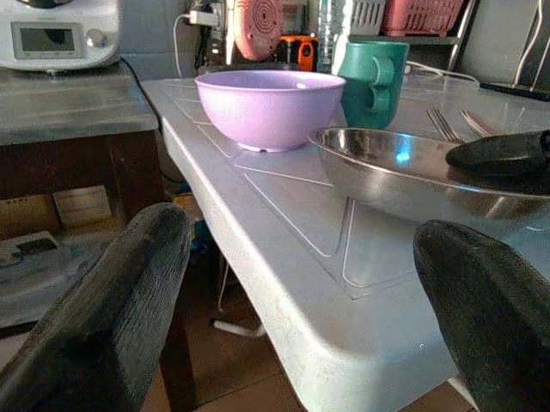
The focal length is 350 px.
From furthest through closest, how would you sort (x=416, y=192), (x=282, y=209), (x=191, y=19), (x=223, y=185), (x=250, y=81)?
(x=191, y=19) → (x=250, y=81) → (x=223, y=185) → (x=282, y=209) → (x=416, y=192)

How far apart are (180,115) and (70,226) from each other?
66.7cm

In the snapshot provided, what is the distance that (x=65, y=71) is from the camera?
0.692 metres

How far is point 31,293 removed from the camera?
2.448 ft

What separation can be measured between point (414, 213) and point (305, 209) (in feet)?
0.253

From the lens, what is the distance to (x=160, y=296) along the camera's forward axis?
0.077 metres

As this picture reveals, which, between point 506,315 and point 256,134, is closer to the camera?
point 506,315

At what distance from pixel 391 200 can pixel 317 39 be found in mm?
670

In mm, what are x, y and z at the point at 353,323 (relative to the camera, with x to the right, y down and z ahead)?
(31, 49, 143)

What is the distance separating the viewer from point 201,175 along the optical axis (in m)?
0.287

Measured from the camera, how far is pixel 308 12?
81.0 cm

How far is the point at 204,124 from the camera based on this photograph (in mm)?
409

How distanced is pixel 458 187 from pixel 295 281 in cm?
8.6

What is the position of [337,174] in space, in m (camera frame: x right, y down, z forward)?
(0.035, -0.018, 0.207)

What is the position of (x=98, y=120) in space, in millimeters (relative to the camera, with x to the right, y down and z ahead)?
(-217, -102, 415)

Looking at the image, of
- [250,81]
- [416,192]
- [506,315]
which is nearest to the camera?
[506,315]

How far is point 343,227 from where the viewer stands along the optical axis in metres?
0.211

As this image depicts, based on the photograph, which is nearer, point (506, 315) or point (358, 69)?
point (506, 315)

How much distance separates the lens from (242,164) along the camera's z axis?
301mm

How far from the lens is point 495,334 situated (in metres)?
0.066

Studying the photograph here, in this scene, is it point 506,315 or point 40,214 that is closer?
point 506,315

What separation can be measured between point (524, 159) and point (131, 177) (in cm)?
43.9

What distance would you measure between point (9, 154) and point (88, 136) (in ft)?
0.281
